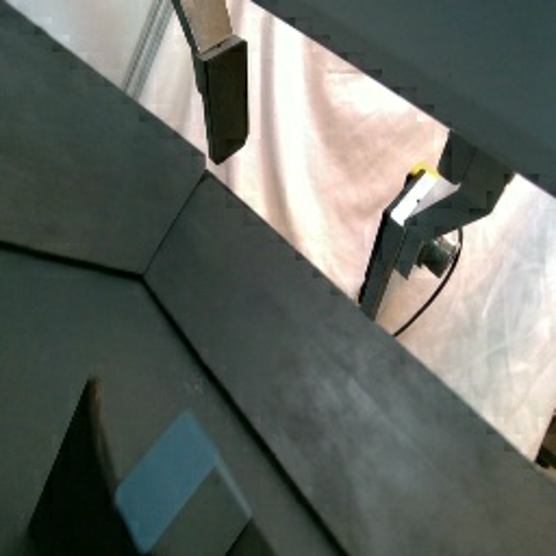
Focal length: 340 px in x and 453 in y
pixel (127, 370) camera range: 13 inches
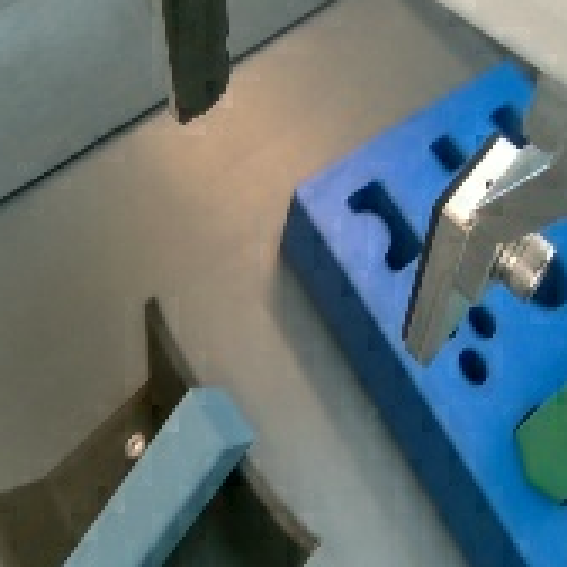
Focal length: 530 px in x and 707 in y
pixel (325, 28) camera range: 19 inches
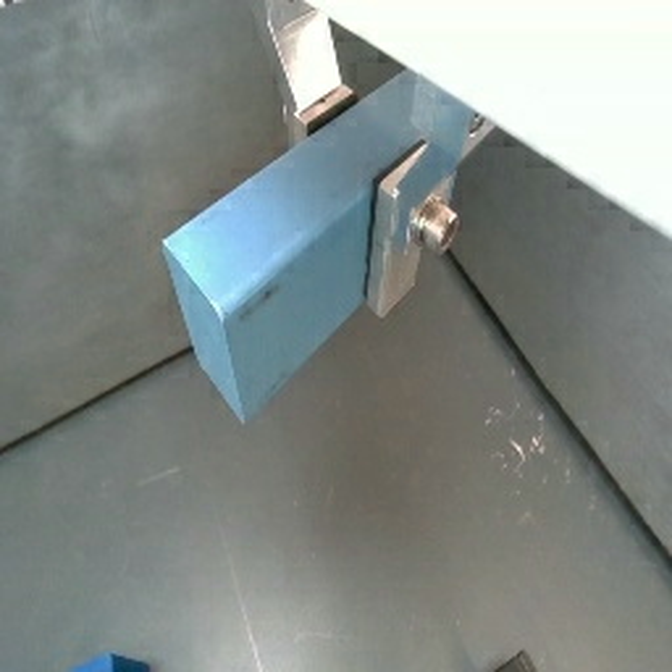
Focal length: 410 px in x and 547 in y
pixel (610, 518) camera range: 11 inches
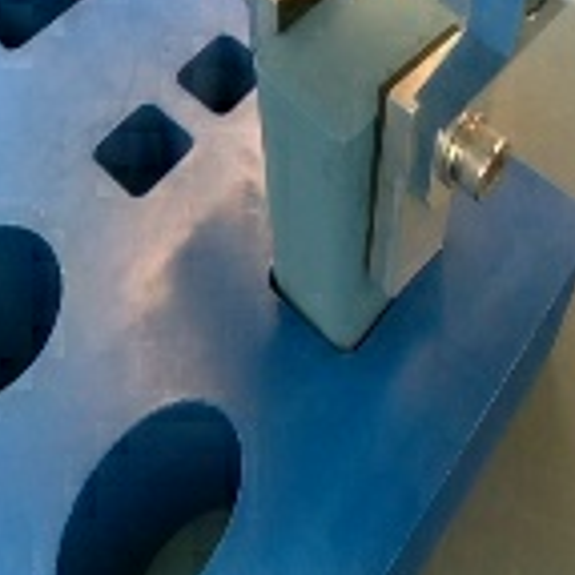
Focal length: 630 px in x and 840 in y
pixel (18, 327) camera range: 8 inches
